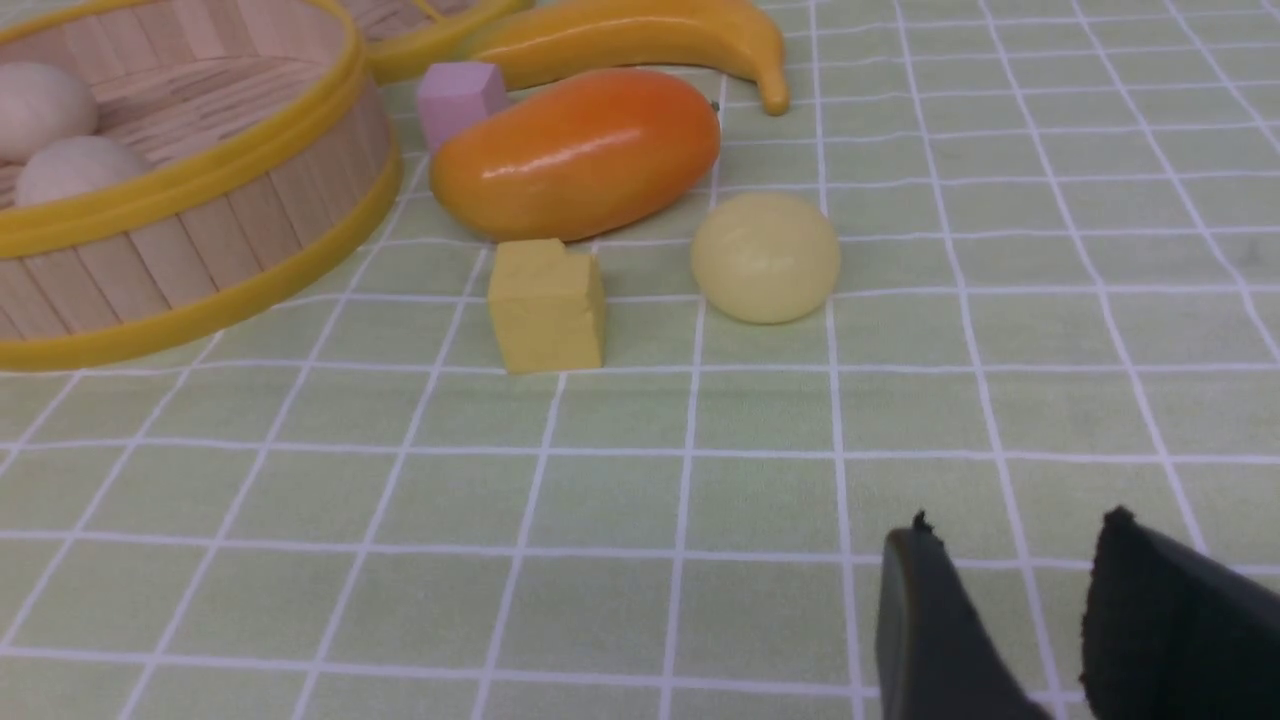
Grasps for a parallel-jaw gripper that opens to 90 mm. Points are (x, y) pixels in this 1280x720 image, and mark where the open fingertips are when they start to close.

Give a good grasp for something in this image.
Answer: [[479, 329], [634, 318]]

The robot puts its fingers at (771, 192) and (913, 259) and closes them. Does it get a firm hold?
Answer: No

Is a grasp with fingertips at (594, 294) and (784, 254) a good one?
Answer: No

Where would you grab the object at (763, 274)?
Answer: [[667, 300], [863, 262]]

